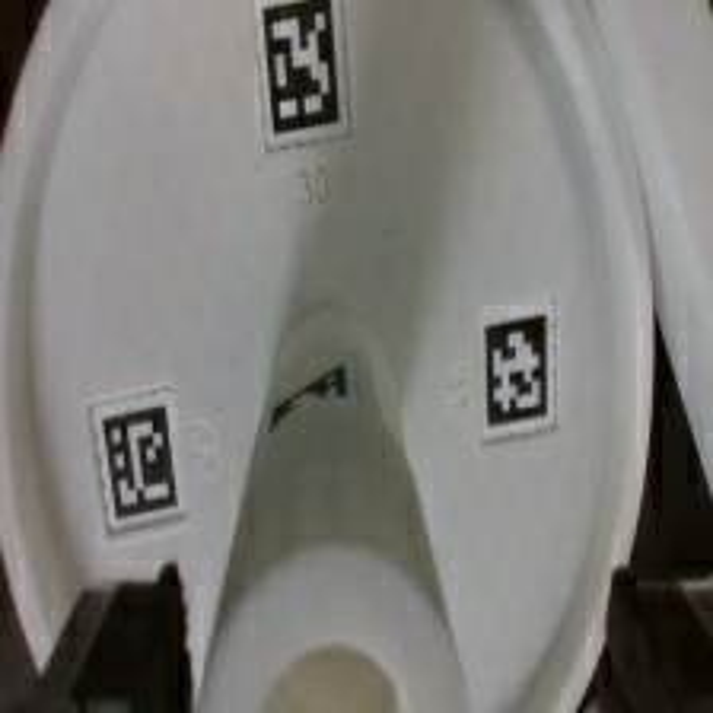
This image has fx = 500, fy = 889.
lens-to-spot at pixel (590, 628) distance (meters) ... 0.176
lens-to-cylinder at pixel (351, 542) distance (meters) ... 0.073
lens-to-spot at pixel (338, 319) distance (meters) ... 0.159
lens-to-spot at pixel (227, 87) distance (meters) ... 0.148
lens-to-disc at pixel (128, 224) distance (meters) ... 0.152
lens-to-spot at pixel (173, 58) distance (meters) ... 0.146
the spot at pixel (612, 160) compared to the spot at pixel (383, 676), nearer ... spot at pixel (383, 676)
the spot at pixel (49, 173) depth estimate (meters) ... 0.147
